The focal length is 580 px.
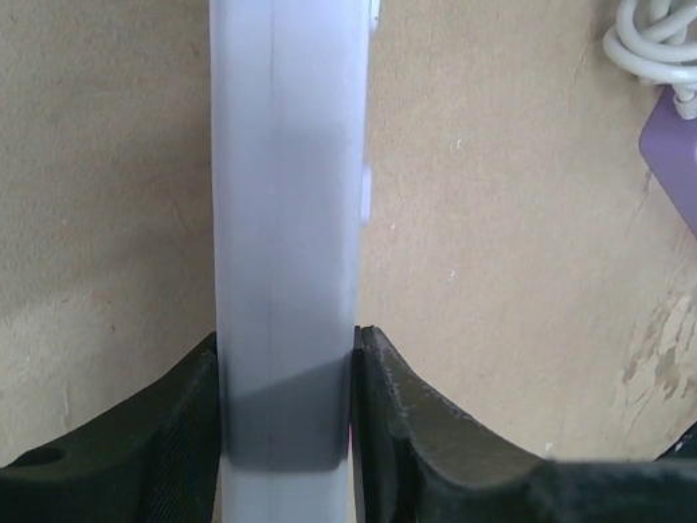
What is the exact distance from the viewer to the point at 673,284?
378 mm

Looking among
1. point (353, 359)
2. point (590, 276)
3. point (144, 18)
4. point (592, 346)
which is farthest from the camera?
point (592, 346)

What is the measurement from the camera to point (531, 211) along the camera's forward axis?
10.79 inches

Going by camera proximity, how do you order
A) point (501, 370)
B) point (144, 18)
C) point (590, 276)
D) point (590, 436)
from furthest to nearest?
point (590, 436)
point (590, 276)
point (501, 370)
point (144, 18)

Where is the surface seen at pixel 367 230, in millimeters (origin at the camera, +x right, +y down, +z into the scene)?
(7, -12, 221)

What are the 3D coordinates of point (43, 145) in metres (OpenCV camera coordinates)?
(-0.082, -0.031, 0.150)

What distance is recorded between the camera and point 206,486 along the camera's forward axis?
11.0cm

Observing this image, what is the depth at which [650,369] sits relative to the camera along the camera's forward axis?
39.2 cm

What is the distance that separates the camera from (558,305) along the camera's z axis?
30.9 cm

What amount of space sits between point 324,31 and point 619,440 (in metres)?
0.378

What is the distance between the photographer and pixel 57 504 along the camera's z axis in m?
0.047

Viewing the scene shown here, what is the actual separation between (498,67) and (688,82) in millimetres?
100

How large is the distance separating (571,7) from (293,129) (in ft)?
0.638

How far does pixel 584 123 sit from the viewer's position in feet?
0.913

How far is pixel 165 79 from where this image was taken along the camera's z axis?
163mm

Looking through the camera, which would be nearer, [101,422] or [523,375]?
[101,422]

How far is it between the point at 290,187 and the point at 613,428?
348 mm

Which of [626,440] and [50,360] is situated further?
[626,440]

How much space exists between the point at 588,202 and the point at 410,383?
0.225 metres

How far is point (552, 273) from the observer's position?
0.976 ft

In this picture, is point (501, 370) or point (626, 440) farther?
point (626, 440)

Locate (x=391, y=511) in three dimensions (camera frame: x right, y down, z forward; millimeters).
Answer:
(6, 37, 86)

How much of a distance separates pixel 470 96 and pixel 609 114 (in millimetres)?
98
